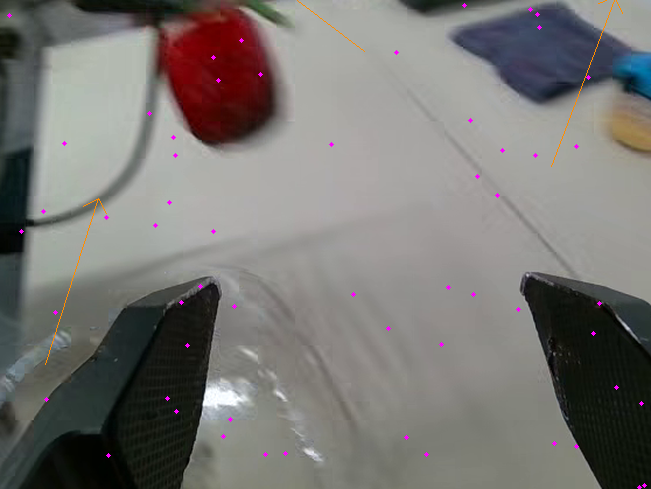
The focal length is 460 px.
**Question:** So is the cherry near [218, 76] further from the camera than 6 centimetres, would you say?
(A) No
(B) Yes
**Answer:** (B) Yes

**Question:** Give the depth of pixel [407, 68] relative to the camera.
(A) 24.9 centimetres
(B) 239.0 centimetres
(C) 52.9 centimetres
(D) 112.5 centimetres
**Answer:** (C) 52.9 centimetres

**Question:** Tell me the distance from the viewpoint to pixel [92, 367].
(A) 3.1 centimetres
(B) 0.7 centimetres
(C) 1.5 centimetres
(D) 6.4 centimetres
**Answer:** (D) 6.4 centimetres

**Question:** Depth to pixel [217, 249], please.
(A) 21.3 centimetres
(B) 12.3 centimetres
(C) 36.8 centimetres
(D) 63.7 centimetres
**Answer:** (C) 36.8 centimetres

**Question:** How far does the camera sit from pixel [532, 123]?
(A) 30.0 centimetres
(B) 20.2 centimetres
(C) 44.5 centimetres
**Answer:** (C) 44.5 centimetres

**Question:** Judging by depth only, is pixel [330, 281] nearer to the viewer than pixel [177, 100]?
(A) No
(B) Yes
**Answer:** (A) No

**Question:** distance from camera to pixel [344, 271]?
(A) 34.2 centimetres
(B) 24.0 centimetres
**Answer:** (A) 34.2 centimetres

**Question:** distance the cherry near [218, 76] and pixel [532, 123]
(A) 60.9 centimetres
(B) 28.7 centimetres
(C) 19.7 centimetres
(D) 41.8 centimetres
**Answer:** (D) 41.8 centimetres

